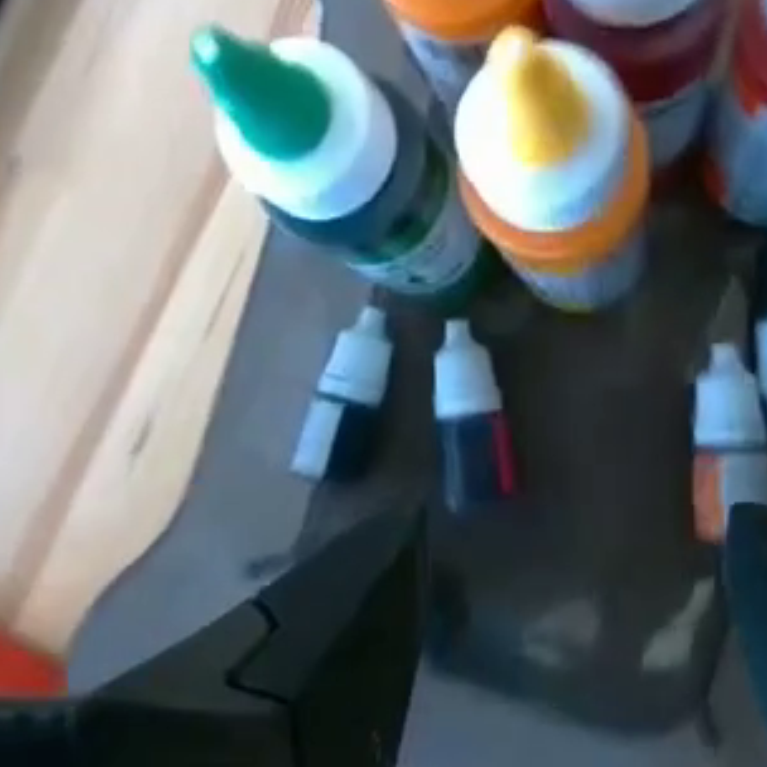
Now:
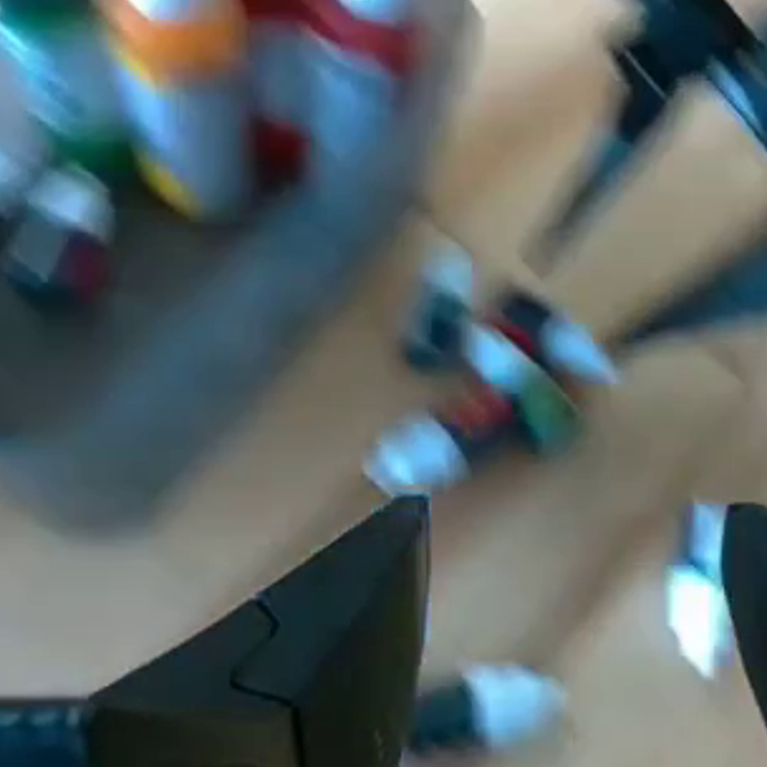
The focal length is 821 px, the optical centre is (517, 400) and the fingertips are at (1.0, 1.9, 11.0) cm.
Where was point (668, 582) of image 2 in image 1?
out of view
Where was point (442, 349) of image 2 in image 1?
out of view
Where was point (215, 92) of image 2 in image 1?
[624, 251]
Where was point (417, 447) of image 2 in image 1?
out of view
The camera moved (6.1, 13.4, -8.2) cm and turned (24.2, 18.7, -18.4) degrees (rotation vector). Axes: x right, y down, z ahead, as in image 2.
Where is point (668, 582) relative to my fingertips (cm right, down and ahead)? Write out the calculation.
Match in image 1: out of view, so can't triangulate
Estimated depth ≈ 26.2 cm
Right of the camera = (x − centre x) × depth ÷ focal length = (668 − 517) × 26.2 ÷ 821 = 4.8 cm
Down from the camera = (y − centre y) × depth ÷ focal length = (582 − 400) × 26.2 ÷ 821 = 5.8 cm
Offset = (right, down, depth) − fingertips = (4.8, 5.8, 26.2) − (1.0, 1.9, 11.0) = (3.8, 3.9, 15.2) cm
Would the fingertips close on that exact spot? no
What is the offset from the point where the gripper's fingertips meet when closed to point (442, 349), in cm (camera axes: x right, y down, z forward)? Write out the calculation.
Match in image 1: out of view, so can't triangulate
Estimated depth ≈ 27.3 cm
Right of the camera = (x − centre x) × depth ÷ focal length = (442 − 517) × 27.3 ÷ 821 = -2.5 cm
Down from the camera = (y − centre y) × depth ÷ focal length = (349 − 400) × 27.3 ÷ 821 = -1.7 cm
Offset = (right, down, depth) − fingertips = (-2.5, -1.7, 27.3) − (1.0, 1.9, 11.0) = (-3.5, -3.6, 16.3) cm
Would the fingertips close on that exact spot? no
